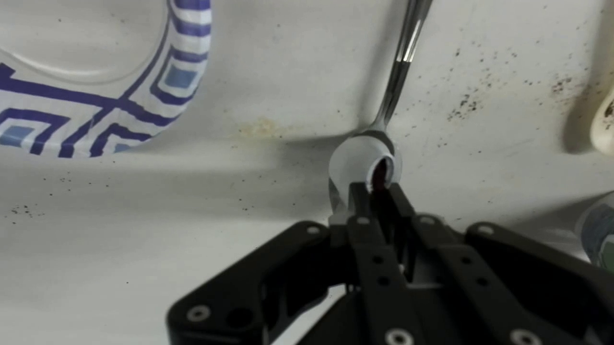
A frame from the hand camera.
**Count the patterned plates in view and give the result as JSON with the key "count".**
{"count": 1}

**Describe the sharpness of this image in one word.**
Blurry

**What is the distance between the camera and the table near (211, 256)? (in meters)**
About 0.271 m from the camera.

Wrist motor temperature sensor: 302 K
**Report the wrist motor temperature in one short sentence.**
The wrist motor temperature is 302 K.

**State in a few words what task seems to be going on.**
Gripping a small white object

